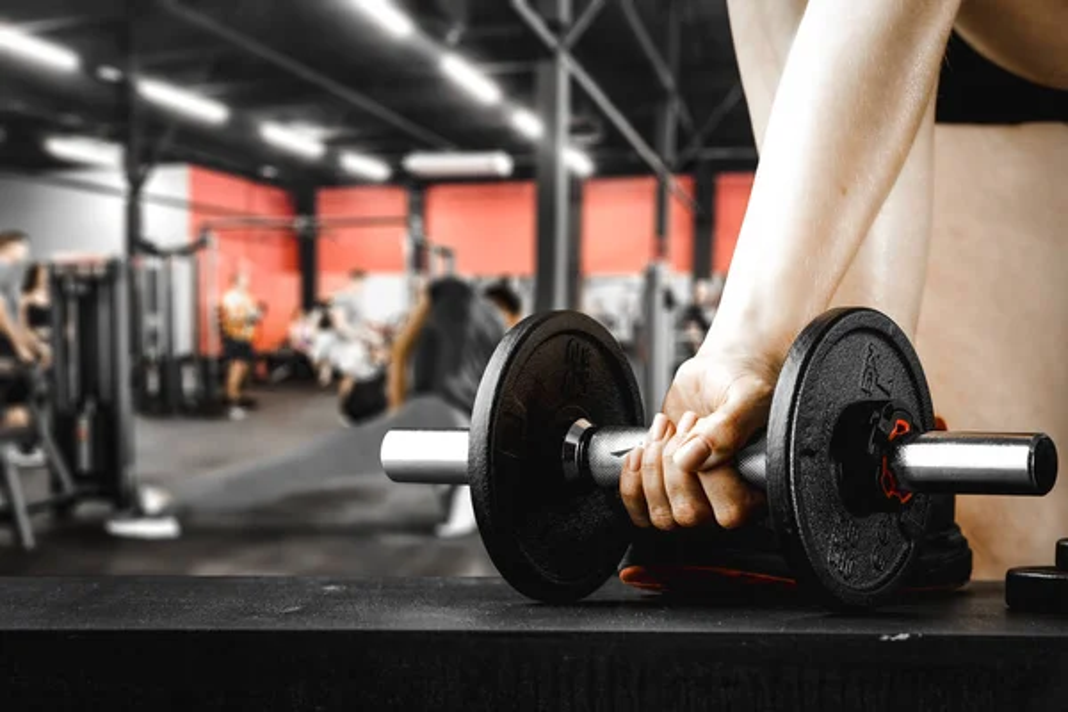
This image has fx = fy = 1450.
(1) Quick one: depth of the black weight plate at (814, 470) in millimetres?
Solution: 788
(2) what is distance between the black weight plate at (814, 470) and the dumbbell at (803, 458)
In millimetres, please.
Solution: 11
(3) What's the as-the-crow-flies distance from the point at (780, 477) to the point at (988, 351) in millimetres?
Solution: 241
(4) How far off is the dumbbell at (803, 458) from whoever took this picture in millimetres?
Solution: 783
